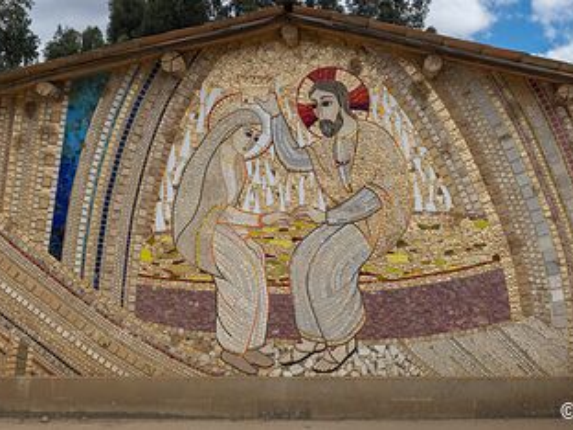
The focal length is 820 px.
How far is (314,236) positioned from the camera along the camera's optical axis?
766cm

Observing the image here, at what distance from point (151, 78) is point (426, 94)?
8.46ft

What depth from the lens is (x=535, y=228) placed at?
7.48 metres

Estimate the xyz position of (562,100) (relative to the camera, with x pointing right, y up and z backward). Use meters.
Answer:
(2.58, 1.08, -7.49)

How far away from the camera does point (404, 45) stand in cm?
743

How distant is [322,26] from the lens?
24.6ft

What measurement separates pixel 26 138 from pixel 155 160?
1.21 meters

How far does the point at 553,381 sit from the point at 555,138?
226cm

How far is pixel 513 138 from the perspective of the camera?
7.56 metres

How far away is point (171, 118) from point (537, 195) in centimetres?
348

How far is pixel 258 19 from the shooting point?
746 centimetres

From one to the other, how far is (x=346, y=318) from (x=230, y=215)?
56.2 inches

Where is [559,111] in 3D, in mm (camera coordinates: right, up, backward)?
(2557, 978, -7525)

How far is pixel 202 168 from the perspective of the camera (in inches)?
306

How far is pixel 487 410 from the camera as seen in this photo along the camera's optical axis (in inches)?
294

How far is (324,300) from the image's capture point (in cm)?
763

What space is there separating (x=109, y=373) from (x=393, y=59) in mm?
3926

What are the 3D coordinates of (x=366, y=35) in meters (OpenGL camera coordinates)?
(0.73, 1.63, -7.49)
